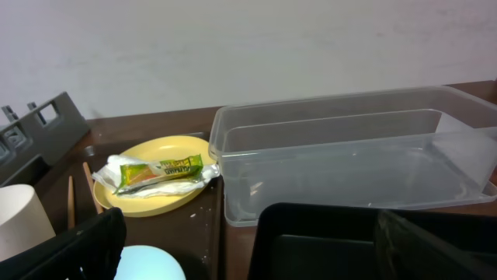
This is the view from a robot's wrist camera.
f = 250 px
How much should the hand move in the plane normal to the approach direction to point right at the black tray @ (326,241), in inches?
It's 3.4 in to the right and 5.7 in down in the gripper's frame.
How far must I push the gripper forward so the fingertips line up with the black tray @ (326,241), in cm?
13.1 cm in the pointing direction.
